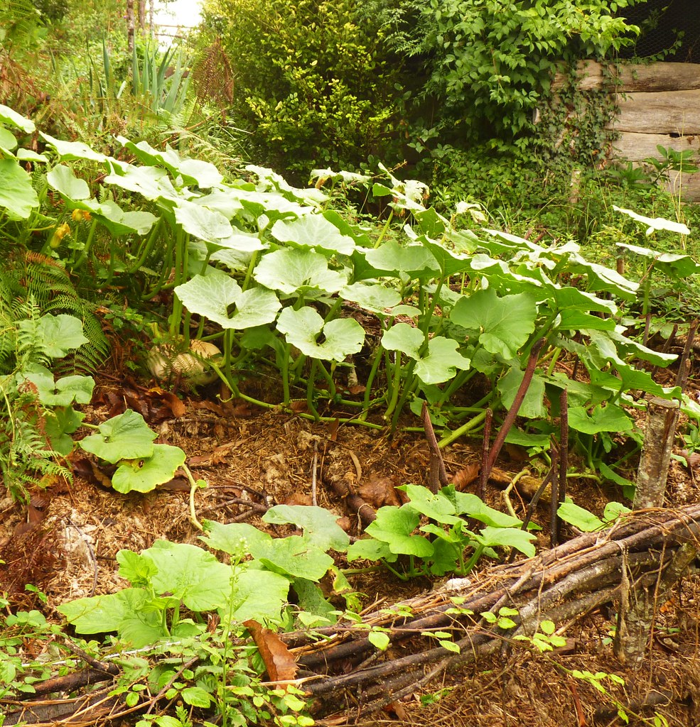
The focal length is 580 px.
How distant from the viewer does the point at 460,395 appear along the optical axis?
90.1 inches

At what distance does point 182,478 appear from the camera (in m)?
1.76

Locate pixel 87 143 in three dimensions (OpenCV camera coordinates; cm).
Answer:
(-109, -91, 238)

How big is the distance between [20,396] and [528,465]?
159 cm

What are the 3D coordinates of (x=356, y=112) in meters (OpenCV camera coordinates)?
(0.07, -2.58, 5.91)

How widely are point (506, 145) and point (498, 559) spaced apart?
5.01m

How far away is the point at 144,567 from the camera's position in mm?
1026

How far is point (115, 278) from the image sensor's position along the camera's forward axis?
7.25ft

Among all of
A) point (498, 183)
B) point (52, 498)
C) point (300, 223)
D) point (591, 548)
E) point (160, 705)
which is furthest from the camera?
point (498, 183)

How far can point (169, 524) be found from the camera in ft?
5.28

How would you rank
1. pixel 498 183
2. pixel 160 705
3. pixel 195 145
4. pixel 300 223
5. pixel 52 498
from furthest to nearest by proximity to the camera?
pixel 498 183 → pixel 195 145 → pixel 300 223 → pixel 52 498 → pixel 160 705

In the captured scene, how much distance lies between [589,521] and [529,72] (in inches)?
207

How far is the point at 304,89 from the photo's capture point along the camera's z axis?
5902mm

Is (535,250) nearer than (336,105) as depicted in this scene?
Yes

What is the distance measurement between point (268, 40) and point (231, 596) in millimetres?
6291

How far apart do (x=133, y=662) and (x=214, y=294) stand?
1.12 metres

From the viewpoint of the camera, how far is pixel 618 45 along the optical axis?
5598mm

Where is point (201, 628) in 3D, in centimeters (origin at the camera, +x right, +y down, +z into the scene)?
(-25, 45, 97)

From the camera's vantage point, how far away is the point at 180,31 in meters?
10.2

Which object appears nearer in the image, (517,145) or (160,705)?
(160,705)

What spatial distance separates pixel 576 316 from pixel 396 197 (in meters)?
1.05

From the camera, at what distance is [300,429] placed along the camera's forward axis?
2.04m

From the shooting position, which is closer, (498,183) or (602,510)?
(602,510)
